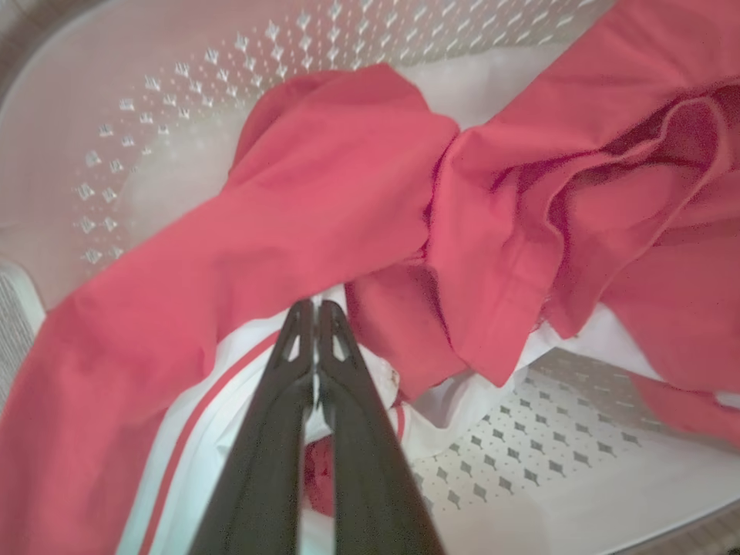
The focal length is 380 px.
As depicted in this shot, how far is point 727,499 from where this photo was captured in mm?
156

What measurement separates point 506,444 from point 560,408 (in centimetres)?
3.8

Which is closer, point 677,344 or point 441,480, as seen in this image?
point 677,344

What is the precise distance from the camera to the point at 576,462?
197 millimetres

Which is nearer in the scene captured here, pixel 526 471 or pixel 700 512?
pixel 700 512

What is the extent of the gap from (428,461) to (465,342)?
0.259 feet

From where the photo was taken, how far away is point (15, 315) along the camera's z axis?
251 millimetres

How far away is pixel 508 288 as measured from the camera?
0.185 metres

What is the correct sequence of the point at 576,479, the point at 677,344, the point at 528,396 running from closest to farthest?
the point at 677,344 → the point at 576,479 → the point at 528,396

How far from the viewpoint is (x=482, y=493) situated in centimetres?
19.4

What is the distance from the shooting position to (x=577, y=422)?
0.707 ft

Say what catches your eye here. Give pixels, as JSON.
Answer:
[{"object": "basket", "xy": [68, 116]}]

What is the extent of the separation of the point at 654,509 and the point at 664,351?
0.217ft

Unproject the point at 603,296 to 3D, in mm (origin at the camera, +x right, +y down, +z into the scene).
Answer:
(103, 8, 176)

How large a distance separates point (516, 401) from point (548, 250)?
0.111m

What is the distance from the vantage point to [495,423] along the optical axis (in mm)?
233

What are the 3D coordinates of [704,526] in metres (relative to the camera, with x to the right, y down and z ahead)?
(0.130, 0.097, 0.153)

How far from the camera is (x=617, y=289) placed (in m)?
0.174
